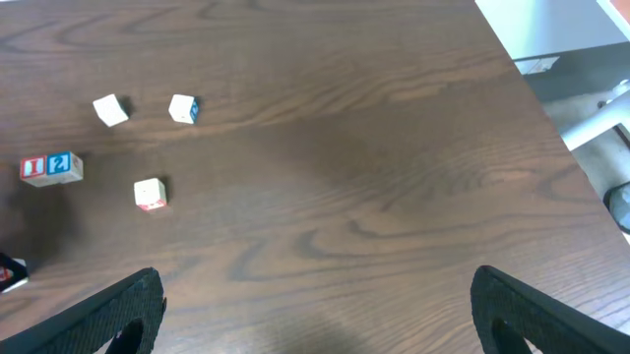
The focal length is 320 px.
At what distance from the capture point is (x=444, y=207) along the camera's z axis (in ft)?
1.556

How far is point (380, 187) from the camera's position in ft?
1.570

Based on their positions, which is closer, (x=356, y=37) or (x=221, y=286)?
(x=221, y=286)

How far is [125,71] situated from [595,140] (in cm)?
202.4

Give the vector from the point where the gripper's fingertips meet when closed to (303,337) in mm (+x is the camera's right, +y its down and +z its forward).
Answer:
(-10, 166, 298)

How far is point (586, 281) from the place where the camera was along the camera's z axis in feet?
1.467

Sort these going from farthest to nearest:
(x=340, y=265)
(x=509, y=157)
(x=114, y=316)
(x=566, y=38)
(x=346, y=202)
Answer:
(x=566, y=38) > (x=509, y=157) > (x=346, y=202) > (x=340, y=265) > (x=114, y=316)

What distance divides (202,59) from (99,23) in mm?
201

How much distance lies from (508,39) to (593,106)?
101.3 cm

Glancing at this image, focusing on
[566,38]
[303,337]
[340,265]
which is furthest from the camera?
[566,38]

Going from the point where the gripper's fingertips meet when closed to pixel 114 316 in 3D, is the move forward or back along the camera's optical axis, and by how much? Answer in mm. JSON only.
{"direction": "back", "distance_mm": 17}

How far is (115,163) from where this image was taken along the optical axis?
461 millimetres

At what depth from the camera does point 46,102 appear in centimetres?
49.1

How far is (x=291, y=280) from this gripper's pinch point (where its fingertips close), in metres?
0.340

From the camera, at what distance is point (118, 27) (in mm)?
560

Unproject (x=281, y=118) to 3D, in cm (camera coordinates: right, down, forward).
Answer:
(-5.0, -9.1, 51.1)

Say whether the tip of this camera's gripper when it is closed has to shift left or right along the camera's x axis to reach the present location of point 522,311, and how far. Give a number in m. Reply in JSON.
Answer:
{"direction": "right", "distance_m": 0.046}

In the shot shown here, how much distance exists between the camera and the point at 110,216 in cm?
43.1

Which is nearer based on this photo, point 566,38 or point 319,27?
point 319,27

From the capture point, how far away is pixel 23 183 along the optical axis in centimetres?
44.0

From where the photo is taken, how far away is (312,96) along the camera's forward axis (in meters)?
0.532

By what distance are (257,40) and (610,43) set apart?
5.067ft

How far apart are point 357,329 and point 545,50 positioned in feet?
4.438

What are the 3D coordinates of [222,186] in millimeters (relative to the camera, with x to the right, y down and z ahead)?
(-128, 16, 460)

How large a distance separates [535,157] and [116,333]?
0.611m

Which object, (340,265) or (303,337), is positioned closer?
(303,337)

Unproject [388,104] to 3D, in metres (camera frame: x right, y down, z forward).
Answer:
(0.128, -0.119, 0.538)
